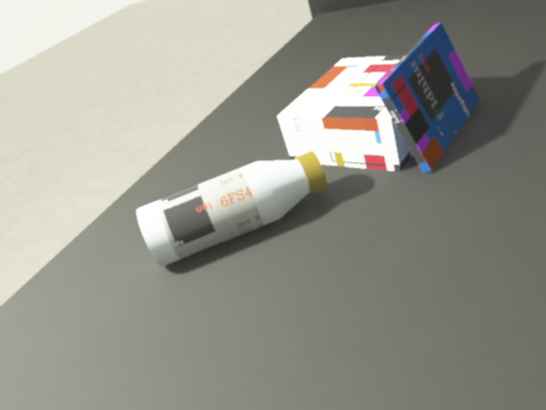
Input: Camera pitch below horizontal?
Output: Approximately 32°.
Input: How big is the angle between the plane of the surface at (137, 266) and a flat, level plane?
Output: Approximately 0°.
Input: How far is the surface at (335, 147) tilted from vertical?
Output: Approximately 0°.
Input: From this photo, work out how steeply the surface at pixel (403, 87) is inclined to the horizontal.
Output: Approximately 69°.
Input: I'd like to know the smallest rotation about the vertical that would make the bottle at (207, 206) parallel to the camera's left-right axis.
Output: Approximately 15°.
